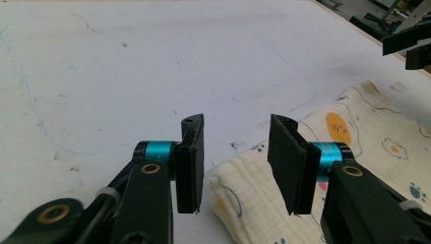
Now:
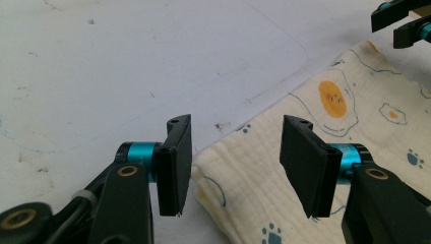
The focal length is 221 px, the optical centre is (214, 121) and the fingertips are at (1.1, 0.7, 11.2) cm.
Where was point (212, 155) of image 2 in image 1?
[230, 169]
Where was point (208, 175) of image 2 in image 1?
[227, 185]
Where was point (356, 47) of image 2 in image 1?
[358, 85]
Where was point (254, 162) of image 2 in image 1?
[267, 179]
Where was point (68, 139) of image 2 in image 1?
[98, 144]
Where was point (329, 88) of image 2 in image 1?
[335, 120]
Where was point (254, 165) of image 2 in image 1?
[267, 182]
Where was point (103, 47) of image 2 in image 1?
[133, 66]
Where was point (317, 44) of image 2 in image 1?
[323, 80]
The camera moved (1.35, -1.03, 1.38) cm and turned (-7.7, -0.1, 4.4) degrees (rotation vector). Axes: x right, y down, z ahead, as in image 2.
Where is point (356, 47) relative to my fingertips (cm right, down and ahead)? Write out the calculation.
Match in image 1: (358, 85)
Lens distortion: small
Without the rotation = (358, 85) rotated by (7.7, 0.1, -4.4) degrees = (359, 42)
Disparity in y = 42 - 47 = -5 px, too small to triangulate
Depth: about 26.8 cm
Right of the camera: about 17.4 cm
Down from the camera: about -9.1 cm
From the fingertips = (right, down, depth) - fingertips = (17.4, -9.1, 26.8) - (1.1, 0.7, 11.2) = (16.3, -9.8, 15.6) cm
Between the fingers? no
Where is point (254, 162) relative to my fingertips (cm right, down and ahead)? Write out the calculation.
Match in image 1: (267, 179)
Lens distortion: small
Without the rotation = (267, 179) rotated by (7.7, 0.1, -4.4) degrees = (269, 144)
Disparity in y = 144 - 162 = -18 px
Pixels from centre = 144 - 121 = 23 px
Depth = (focal length * move down - pixels from centre * move ahead) / disparity = (221 * (-1.03) - 23 * 1.38) / (-18) = (-227.63 - 31.74) / (-18) = -259.37 / (-18) = 14.4 cm
Right of the camera = (x - centre x) * depth / focal length = (254 - 214) * 14.4 / 221 = 2.6 cm
Down from the camera = (y - centre y) * depth / focal length = (162 - 121) * 14.4 / 221 = 2.7 cm
From the fingertips = (right, down, depth) - fingertips = (2.6, 2.7, 14.4) - (1.1, 0.7, 11.2) = (1.5, 2.0, 3.2) cm
Between the fingers? no
